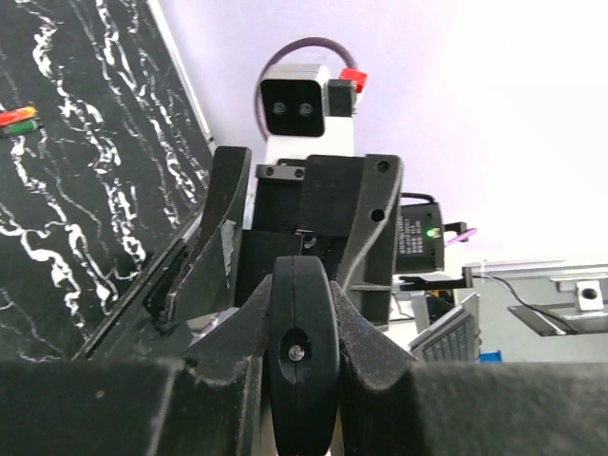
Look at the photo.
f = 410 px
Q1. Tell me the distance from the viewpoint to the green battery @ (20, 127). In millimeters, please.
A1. 393mm

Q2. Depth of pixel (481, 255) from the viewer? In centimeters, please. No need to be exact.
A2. 84cm

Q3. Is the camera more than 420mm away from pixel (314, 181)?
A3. No

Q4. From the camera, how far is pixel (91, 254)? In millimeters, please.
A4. 467mm

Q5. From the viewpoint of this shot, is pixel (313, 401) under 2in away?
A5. No

